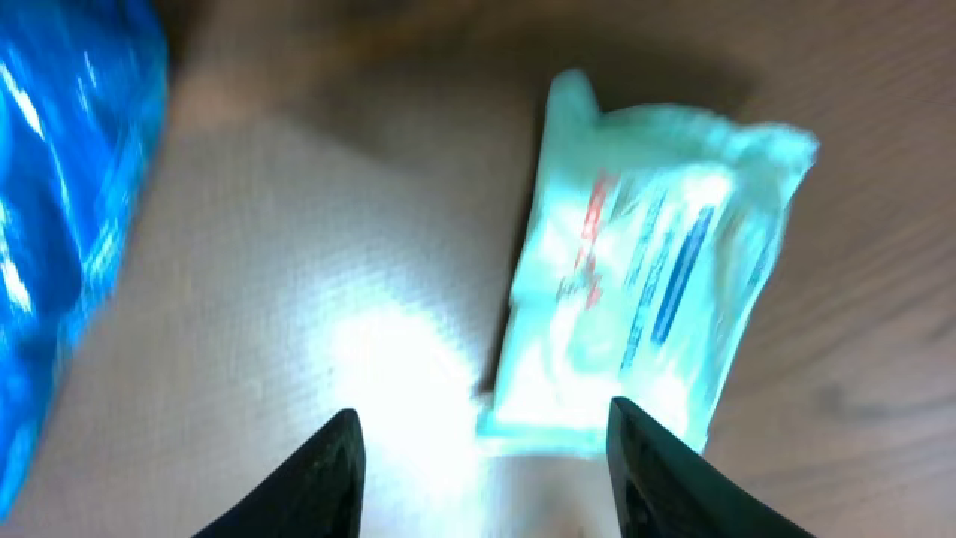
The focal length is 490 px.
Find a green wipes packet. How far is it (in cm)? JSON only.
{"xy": [665, 187], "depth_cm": 14.7}
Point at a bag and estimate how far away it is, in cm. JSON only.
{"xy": [81, 45], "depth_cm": 11.1}
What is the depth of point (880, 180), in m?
0.178
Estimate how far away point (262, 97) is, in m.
0.138
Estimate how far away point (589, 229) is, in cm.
15.5
